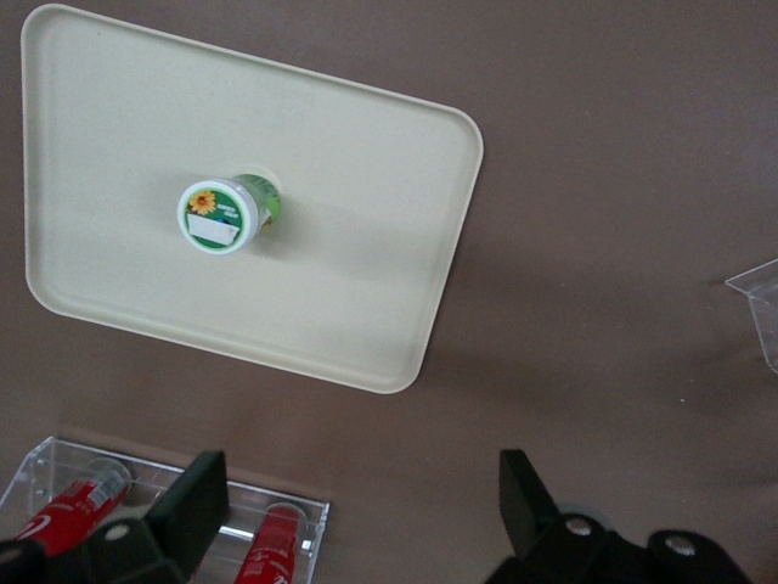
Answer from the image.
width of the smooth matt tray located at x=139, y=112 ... 273 millimetres
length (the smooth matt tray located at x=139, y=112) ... 386 millimetres
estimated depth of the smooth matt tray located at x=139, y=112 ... 393 millimetres
